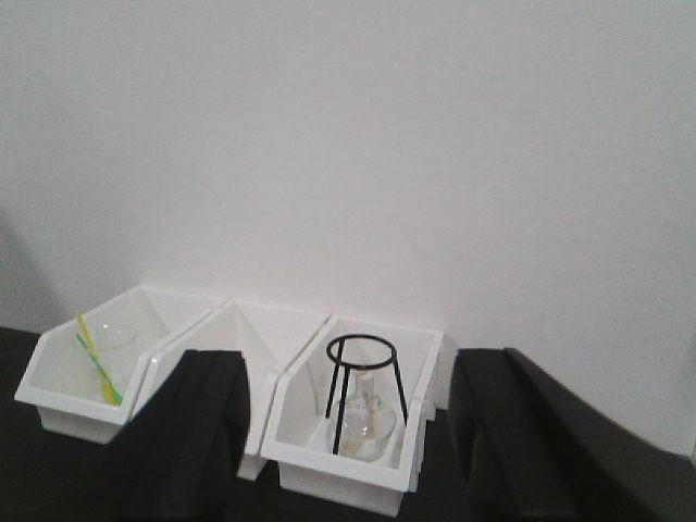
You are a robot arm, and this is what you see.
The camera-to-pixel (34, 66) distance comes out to 0.796 m.
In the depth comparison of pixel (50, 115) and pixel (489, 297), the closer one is pixel (489, 297).
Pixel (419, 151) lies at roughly 0.670 m from the camera.
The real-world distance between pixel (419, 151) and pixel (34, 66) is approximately 0.579 m.
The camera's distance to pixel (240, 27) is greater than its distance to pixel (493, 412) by 0.599 m.
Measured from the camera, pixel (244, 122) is 0.725 m away.
